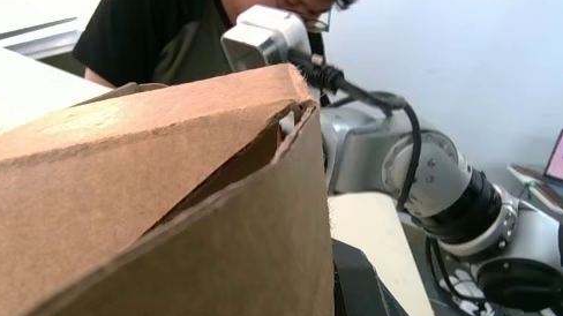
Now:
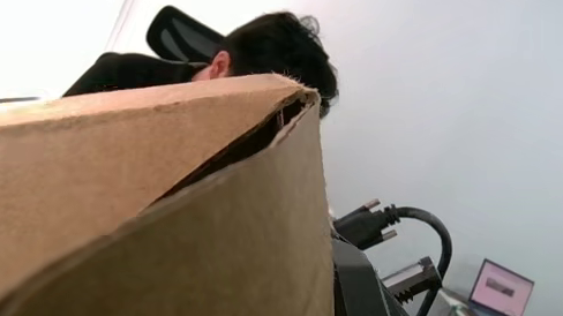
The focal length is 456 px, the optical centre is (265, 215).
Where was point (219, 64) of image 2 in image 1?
out of view
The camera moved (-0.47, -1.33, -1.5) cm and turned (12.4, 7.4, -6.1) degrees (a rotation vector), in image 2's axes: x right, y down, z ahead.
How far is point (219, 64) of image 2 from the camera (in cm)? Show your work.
In image 1: out of view, so can't triangulate
Depth by eye ≈ 87.8 cm
